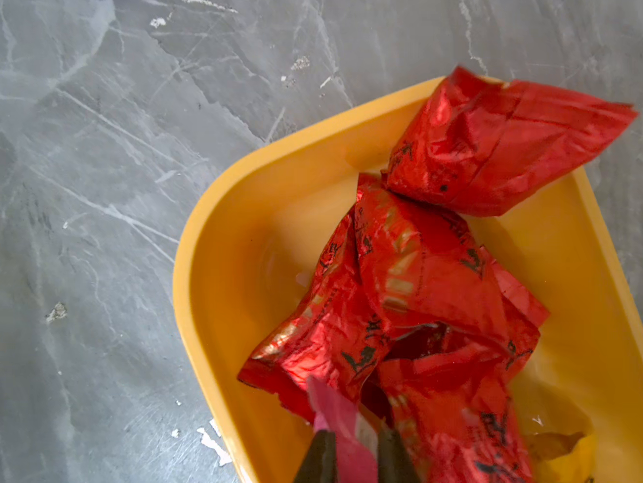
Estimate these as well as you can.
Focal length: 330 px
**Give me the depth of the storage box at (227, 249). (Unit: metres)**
0.140 m

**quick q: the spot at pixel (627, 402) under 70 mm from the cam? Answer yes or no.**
no

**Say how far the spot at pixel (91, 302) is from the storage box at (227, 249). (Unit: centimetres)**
9.4 cm

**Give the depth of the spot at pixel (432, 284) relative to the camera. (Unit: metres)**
0.119 m

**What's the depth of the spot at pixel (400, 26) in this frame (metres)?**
0.196 m

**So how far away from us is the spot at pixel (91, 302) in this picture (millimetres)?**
181 mm

